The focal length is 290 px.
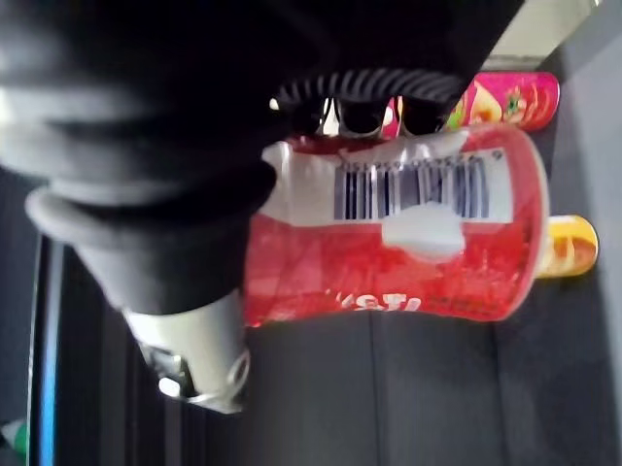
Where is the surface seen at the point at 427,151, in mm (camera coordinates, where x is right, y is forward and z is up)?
(37, 89, 28)

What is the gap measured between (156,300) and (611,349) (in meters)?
0.33

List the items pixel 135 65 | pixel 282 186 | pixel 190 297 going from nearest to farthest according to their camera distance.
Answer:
pixel 135 65 < pixel 190 297 < pixel 282 186

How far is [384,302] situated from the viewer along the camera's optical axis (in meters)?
0.09

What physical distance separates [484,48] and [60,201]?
92mm

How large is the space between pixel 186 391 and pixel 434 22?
4.01 inches

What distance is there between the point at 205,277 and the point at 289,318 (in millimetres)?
38

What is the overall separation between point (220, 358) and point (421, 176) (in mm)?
75

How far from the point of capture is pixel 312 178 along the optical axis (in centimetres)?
8.8

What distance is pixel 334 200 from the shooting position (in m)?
0.09

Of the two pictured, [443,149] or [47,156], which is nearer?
[47,156]

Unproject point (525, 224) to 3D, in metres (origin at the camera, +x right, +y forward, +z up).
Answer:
(0.062, 0.082, 0.005)

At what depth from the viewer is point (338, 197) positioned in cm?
8.7

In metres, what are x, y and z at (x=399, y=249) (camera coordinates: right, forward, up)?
(0.028, 0.085, -0.002)

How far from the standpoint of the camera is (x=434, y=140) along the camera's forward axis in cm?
9.2

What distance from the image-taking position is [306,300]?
3.49 inches

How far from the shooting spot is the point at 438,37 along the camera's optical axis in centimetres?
6.1

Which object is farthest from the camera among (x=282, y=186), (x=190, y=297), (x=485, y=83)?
(x=485, y=83)

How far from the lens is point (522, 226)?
0.268 feet

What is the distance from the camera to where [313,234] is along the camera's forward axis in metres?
0.09

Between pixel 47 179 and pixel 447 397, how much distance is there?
461 mm

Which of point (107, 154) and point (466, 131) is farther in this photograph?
point (466, 131)

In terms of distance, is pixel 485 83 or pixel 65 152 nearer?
pixel 65 152
